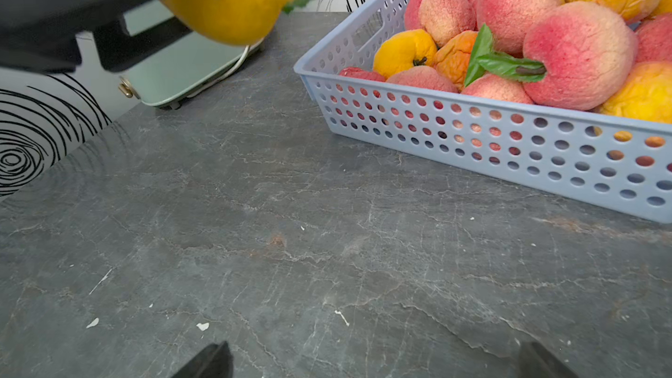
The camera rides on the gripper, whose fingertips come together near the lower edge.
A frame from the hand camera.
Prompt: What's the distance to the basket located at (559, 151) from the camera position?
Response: 21.5 centimeters.

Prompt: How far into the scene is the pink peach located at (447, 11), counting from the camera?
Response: 32.8 centimeters.

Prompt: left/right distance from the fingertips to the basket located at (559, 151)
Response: Right: 12.6 centimeters.

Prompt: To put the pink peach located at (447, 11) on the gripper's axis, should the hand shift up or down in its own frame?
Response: Up.

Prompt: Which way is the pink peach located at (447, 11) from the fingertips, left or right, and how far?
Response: Right: 7.4 centimeters.

